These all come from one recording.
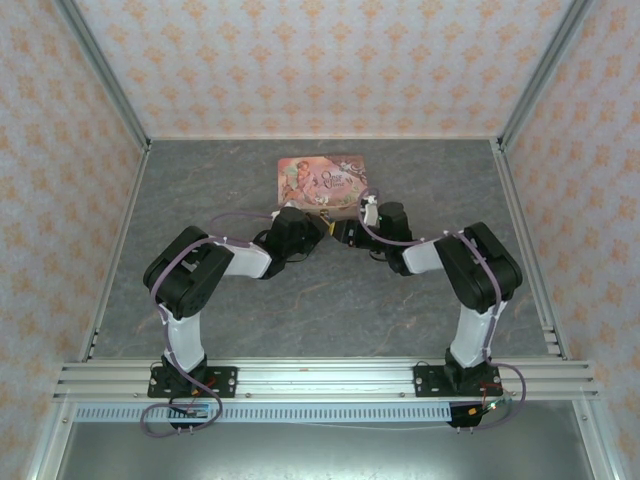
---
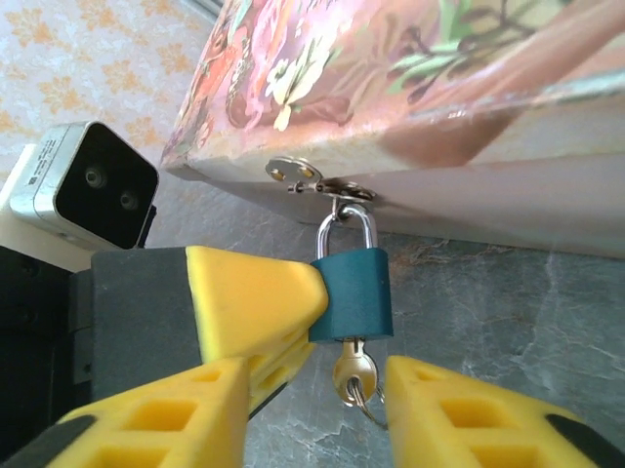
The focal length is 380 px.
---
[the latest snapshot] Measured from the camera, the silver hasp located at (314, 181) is 4.4 inches away.
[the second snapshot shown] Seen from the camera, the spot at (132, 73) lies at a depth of 24.6 inches.
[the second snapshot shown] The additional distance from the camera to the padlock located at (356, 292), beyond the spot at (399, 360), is 0.8 inches.
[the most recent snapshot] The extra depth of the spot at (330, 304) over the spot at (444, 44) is 1.6 inches.
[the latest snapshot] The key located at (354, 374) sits 4.0 inches from the camera.
